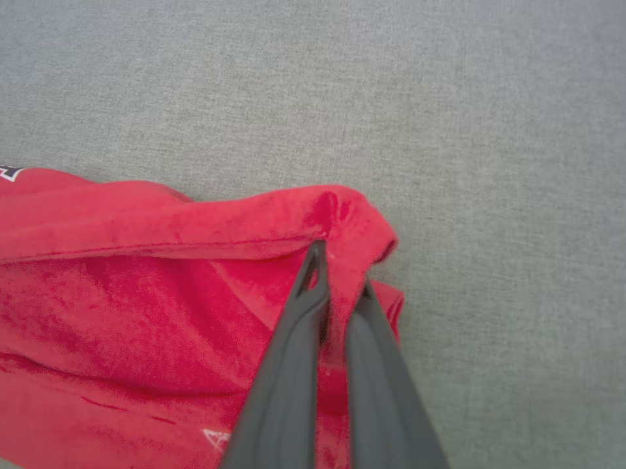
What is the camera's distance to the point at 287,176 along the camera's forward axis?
186 millimetres

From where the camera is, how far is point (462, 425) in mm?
145

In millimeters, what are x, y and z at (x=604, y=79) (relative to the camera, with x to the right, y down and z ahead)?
(185, -99, 185)

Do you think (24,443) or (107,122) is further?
(107,122)

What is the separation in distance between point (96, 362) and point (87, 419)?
2.7 centimetres

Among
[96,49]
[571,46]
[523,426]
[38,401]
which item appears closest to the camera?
[523,426]

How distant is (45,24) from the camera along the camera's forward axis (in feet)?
0.865

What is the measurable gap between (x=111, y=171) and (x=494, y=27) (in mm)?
271

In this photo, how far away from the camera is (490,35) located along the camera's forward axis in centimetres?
20.4

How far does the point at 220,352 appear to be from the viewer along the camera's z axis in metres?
0.163

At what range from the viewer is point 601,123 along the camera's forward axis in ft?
0.578

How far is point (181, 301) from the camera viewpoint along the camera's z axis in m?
0.172

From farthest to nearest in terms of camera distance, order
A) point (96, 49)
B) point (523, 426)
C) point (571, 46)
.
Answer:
point (96, 49) > point (571, 46) > point (523, 426)

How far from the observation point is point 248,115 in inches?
7.97

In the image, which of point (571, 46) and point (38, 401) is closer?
point (38, 401)

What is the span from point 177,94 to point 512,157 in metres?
0.215

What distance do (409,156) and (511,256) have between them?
7.7 cm

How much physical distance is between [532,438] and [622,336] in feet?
0.220

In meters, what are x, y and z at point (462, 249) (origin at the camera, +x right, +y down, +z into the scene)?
(0.078, 0.008, 0.164)

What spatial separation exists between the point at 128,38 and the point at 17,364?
232mm

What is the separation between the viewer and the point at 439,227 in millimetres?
169

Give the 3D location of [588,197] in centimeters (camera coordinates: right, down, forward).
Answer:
(15.1, -2.1, 16.4)

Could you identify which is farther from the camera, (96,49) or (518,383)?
(96,49)
